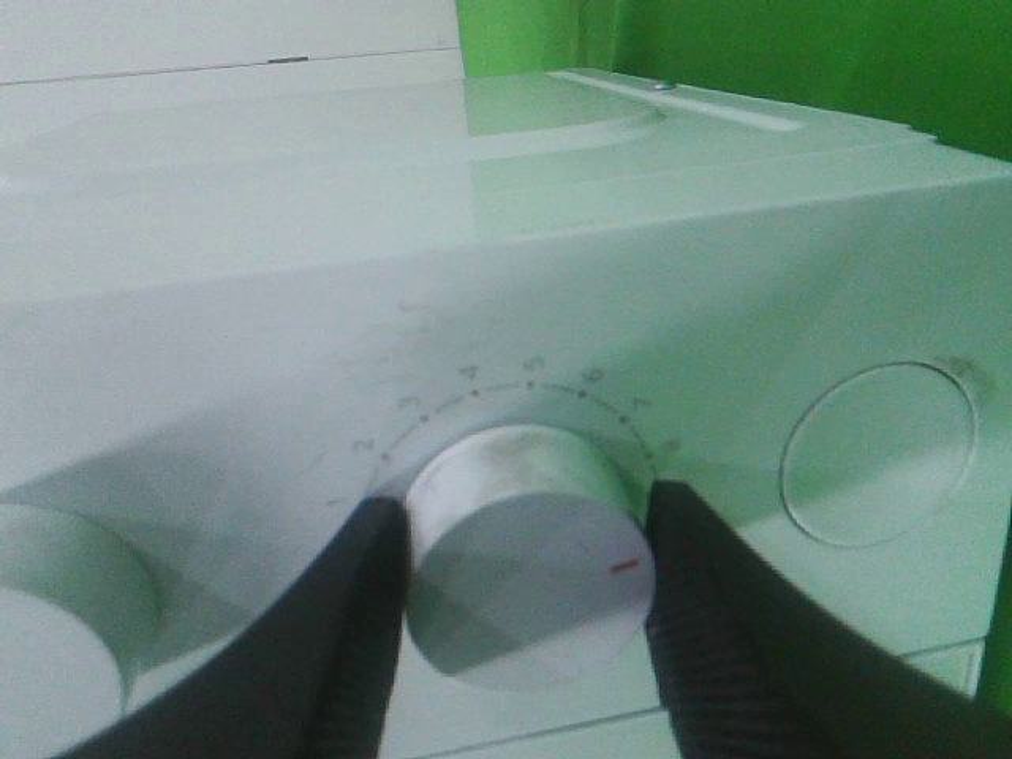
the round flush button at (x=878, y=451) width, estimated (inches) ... 1.3
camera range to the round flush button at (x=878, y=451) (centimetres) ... 12.7
